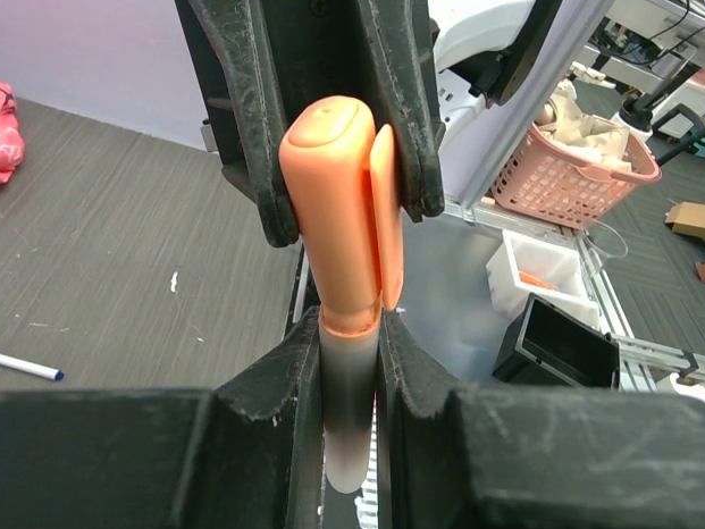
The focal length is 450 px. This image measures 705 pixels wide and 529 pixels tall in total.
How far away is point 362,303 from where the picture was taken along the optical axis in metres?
0.100

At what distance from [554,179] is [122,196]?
0.742 metres

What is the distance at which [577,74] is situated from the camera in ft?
3.727

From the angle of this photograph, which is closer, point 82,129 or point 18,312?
point 18,312

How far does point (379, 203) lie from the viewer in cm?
8.2

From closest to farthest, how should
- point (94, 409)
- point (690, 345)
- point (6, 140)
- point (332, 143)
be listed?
point (94, 409) → point (332, 143) → point (6, 140) → point (690, 345)

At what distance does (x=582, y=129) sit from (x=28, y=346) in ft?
3.197

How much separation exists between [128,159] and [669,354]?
936mm

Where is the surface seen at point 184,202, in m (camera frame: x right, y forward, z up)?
(-0.252, 0.665, 0.093)

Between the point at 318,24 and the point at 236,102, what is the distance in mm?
66

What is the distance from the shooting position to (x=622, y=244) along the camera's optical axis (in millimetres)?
848

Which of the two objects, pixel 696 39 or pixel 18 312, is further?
pixel 696 39

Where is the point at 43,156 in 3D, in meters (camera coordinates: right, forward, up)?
(-0.450, 0.641, 0.158)

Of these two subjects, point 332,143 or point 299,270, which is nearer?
point 332,143

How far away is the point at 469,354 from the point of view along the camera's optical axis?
2.092ft

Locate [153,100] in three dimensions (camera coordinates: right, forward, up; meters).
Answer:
(-0.335, 0.744, 0.276)

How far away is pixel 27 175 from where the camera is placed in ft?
1.998

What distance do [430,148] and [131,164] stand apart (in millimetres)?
712

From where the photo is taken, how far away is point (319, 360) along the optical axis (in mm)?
107

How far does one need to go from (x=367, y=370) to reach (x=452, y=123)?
16.04 inches

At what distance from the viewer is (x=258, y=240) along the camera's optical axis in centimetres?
66.2

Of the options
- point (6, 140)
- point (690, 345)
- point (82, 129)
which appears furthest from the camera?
point (690, 345)

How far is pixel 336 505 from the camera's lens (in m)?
0.453
